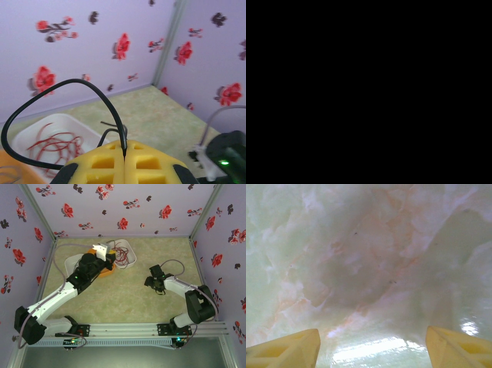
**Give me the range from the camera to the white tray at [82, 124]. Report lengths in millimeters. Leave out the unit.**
447

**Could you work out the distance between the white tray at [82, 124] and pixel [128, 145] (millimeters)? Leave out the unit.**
391

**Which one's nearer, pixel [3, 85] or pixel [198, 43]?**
pixel [3, 85]

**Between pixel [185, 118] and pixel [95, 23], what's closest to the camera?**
pixel [95, 23]

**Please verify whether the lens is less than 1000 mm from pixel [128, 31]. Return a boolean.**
true

